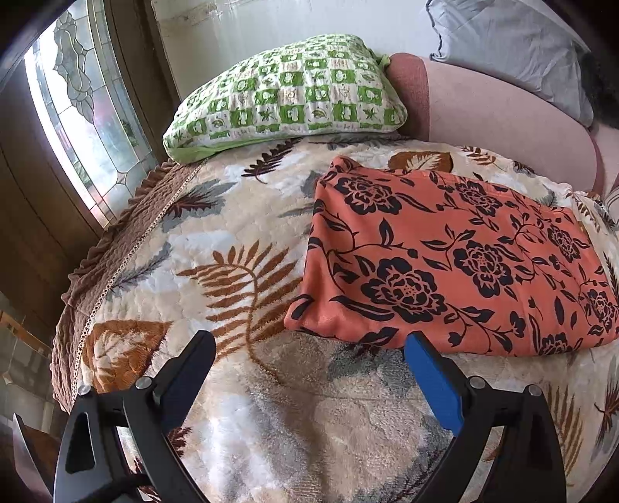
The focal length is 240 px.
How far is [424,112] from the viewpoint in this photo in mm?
416

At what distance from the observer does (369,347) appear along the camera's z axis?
18.6 cm

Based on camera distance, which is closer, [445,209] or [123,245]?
[445,209]

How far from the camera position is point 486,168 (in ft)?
1.143

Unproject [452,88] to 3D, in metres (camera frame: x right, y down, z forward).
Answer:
(0.336, -0.415, 0.360)

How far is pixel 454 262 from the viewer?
201 mm

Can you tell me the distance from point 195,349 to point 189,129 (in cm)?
45.9

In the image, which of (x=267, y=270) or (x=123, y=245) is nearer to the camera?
(x=267, y=270)

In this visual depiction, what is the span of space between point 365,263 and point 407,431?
149 mm

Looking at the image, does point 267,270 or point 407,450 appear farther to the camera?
point 267,270

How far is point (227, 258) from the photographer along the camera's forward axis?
267mm

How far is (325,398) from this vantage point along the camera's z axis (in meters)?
0.159

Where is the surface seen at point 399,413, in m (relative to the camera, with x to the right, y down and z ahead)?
(0.069, 0.112, 0.146)

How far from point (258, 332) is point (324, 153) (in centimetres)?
33.1

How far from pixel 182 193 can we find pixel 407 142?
46.4cm

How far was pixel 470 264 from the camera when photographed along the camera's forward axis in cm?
19.8

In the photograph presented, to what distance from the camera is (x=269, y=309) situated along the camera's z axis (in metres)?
0.204
